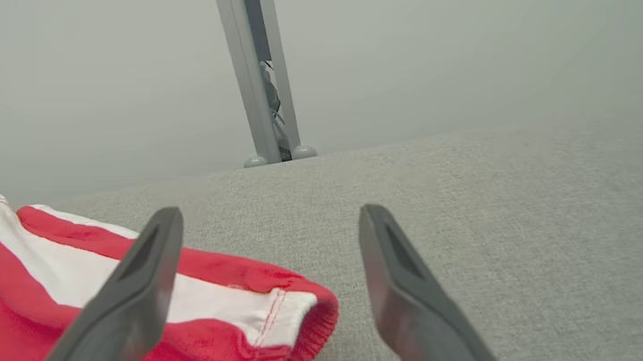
Find the distance between the point at (81, 332) and the camera. I need it in centimetres. Round it. -> ~7 cm
Which of these two is further from the camera: the point at (481, 271), the point at (183, 65)? -> the point at (183, 65)
Looking at this photo, what's the depth of the point at (143, 218), in centimetres? Round it. -> ~31 cm
Depth check: which is nearer the camera, the point at (7, 151) or the point at (636, 233)? -> the point at (636, 233)
Looking at this photo, what's the depth of the point at (507, 10), in centimetres? Round it. -> ~58 cm
